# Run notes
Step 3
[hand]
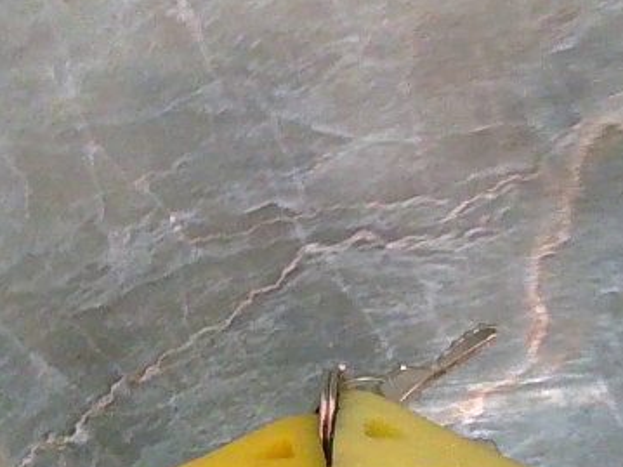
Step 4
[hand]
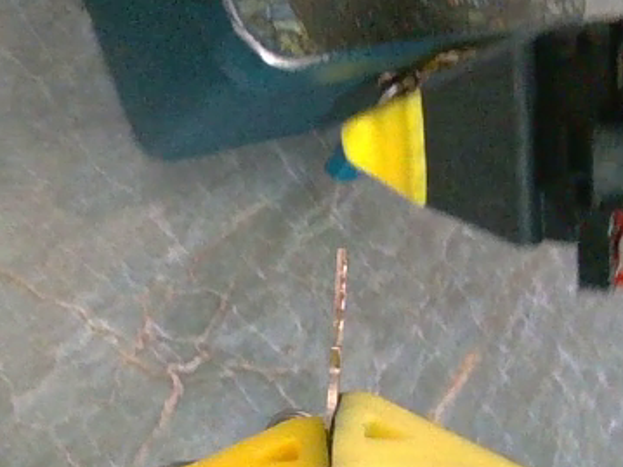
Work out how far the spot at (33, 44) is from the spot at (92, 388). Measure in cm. 10.7
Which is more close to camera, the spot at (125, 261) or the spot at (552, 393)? spot at (125, 261)
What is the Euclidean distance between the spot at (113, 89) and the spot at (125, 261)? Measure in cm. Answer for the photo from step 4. 5.8
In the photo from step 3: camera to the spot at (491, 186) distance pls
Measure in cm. 11.9
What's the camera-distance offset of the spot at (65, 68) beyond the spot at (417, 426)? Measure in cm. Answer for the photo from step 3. 2.1
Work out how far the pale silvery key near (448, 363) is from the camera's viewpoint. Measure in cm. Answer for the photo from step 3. 12.3
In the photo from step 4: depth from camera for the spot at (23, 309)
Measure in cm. 19.2
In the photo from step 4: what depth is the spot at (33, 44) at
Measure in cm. 21.2
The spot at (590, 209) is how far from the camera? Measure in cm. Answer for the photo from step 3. 12.2
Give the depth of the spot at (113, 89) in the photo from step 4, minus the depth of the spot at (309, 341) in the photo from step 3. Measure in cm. 10.5
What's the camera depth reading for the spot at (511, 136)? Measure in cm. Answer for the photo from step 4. 19.0
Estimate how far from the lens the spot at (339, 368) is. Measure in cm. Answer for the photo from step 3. 12.0
